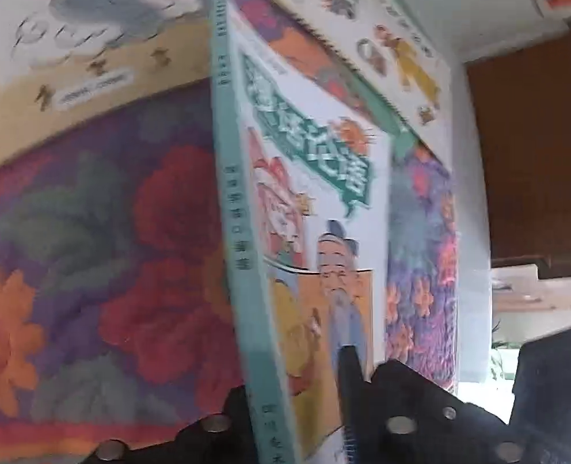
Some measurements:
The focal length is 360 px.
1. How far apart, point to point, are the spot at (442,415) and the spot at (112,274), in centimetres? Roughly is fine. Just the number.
12
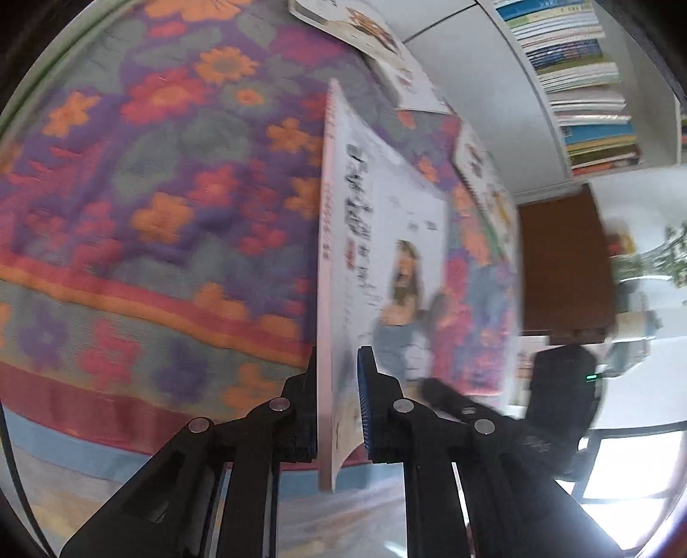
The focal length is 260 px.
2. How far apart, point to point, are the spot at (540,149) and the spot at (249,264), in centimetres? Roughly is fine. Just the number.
63
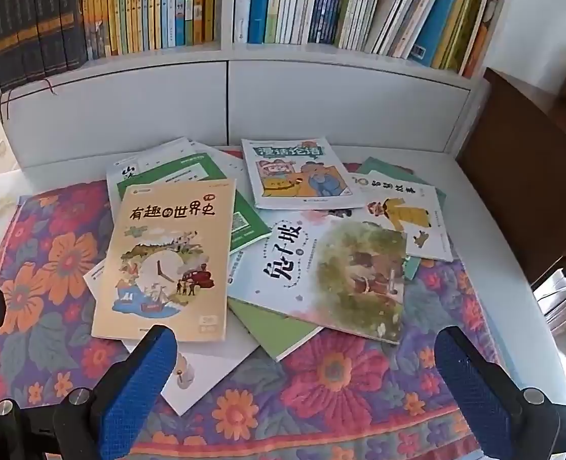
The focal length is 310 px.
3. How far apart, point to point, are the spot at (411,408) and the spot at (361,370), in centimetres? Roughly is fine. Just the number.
7
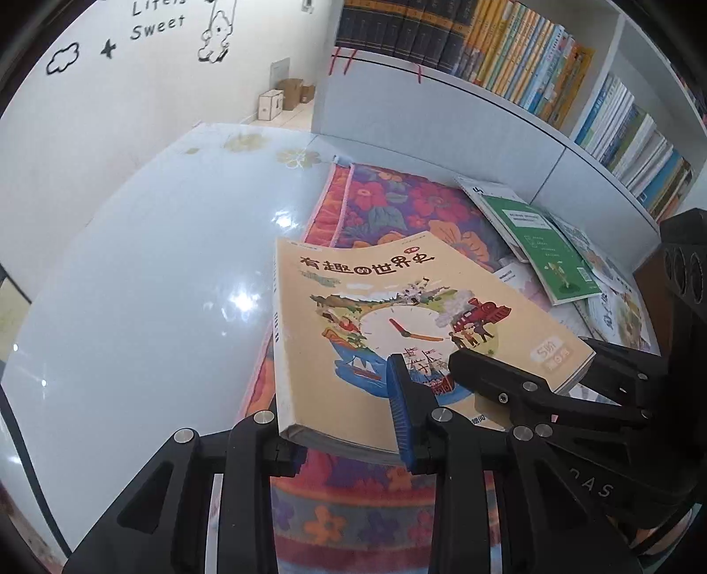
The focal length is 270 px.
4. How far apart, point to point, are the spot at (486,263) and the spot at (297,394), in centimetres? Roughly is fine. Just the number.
30
